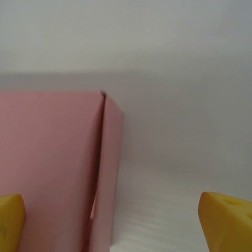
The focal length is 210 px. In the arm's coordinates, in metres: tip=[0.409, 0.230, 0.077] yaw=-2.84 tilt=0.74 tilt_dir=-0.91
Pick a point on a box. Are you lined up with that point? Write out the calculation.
Box: at (20, 152)
Going straight down, the gripper lands at: (137, 192)
Gap right in the picture ≈ -0.057 m
Gap up in the picture ≈ 0.026 m
Picture right, in the arm's axes = (cos(yaw), sin(yaw)) = (cos(-2.84), sin(-2.84)) = (-0.955, -0.297)
Picture up, in the arm's axes = (-sin(yaw), cos(yaw)) = (0.297, -0.955)
Move = gap right * picture right + gap up * picture up = -0.057 * (-0.955, -0.297) + 0.026 * (0.297, -0.955) = (0.062, -0.008) m
Goal = tip + move = (0.409, 0.230) + (0.062, -0.008) = (0.471, 0.222) m
Length of the move = sqrt(0.062^2 + (-0.008)^2) = 0.063 m
Lined up (within 0.02 m)? 0.063 >= 0.02, so no
